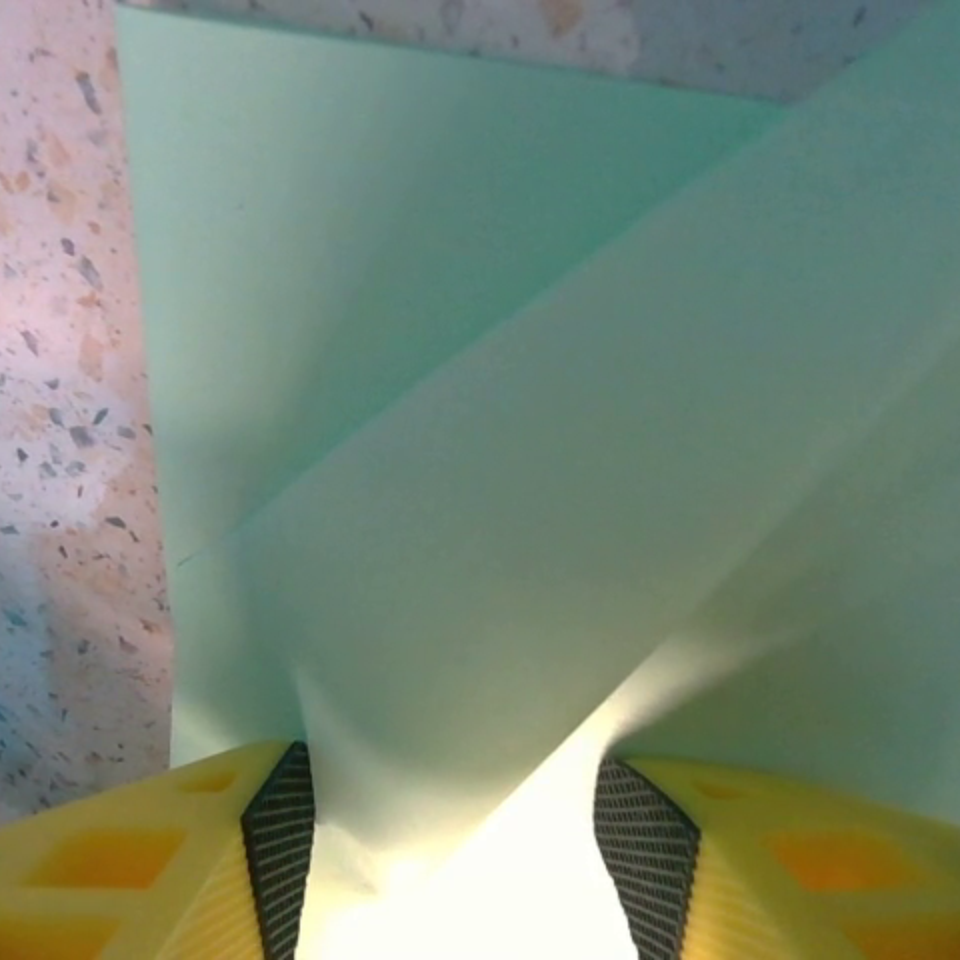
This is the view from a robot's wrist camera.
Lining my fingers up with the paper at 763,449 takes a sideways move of 2.4 cm to the right.
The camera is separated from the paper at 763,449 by 6.5 cm.
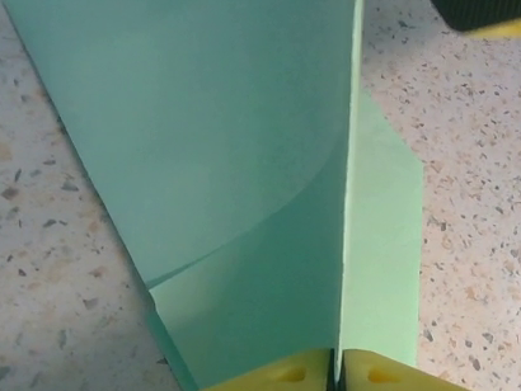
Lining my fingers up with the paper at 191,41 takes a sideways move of 4.7 cm to the left.
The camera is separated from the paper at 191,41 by 15.5 cm.
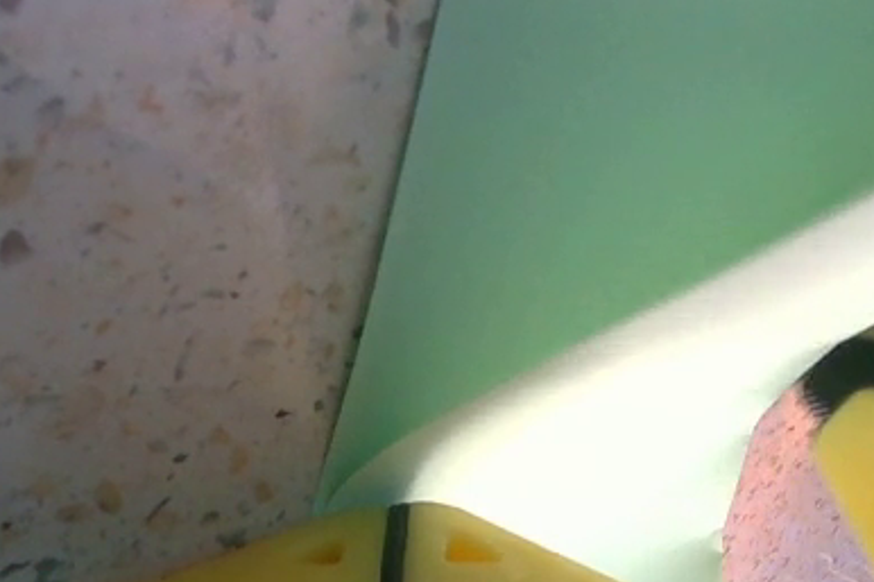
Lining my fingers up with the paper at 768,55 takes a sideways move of 4.1 cm to the right.
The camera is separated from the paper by 9.6 cm.
